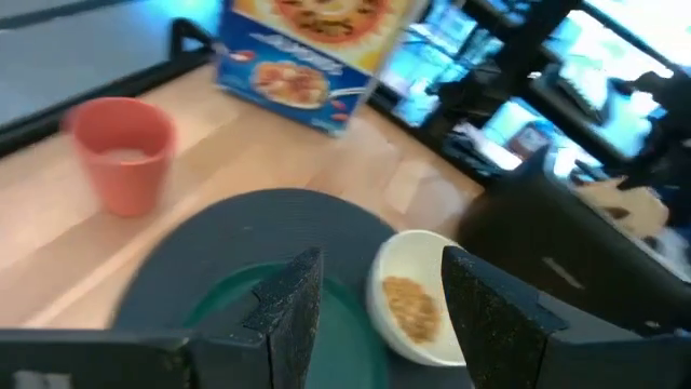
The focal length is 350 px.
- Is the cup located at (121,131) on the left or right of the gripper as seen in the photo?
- left
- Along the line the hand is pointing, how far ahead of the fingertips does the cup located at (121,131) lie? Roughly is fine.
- ~24 centimetres
